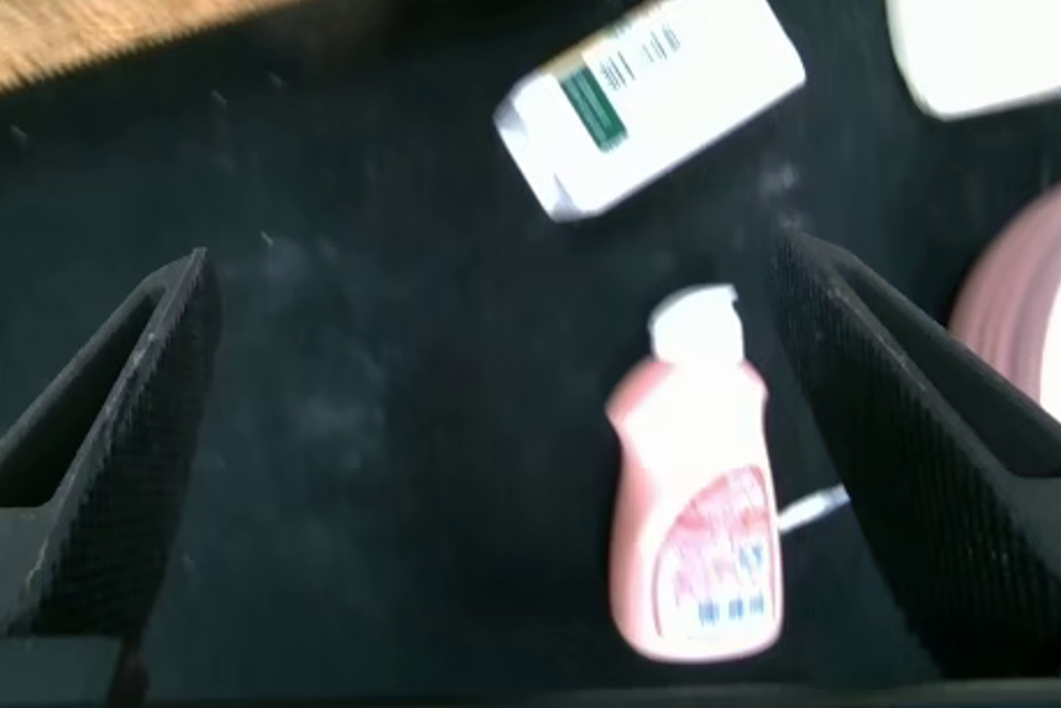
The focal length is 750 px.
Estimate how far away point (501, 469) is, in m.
0.248
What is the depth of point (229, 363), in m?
0.239
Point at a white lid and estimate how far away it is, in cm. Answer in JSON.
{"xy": [695, 328], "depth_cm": 23.7}
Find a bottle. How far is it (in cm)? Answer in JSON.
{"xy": [695, 538], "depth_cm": 22.9}
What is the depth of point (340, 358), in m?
0.242
